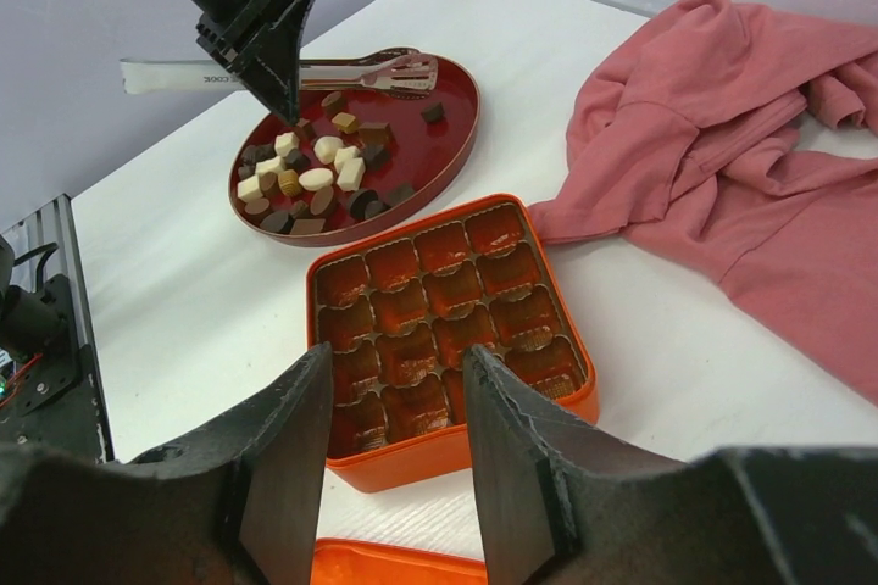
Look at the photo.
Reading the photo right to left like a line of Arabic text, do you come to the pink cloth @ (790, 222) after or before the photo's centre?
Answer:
before
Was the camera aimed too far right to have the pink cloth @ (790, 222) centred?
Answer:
no
